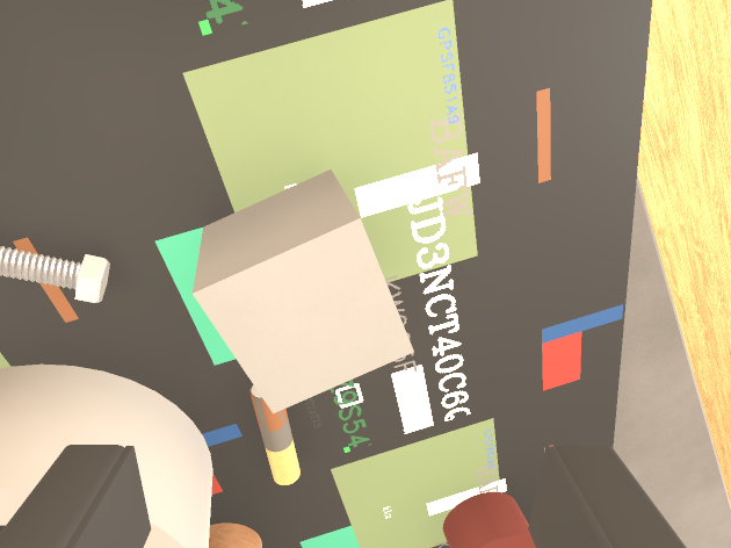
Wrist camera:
What's the fingertip-to-target distance if the target is the battery at pixel (276, 440)? Measure in centimetres.

about 7.5 cm

The cube at pixel (298, 293) closer than 8 cm to the fingertips?

yep

How far is the roll of tape at pixel (24, 435) laterally from where the fingertips are? Measure in centimetres.

left by 8.3 cm

how far should the hand go to the side and up or down to be in front of the cylinder at pixel (490, 540)
Measure in centimetres.

right by 6.2 cm, down by 9.9 cm

to point at the bolt at pixel (23, 265) how must the gripper move in left right and up down
Measure in centimetres.

left by 8.2 cm, up by 3.4 cm

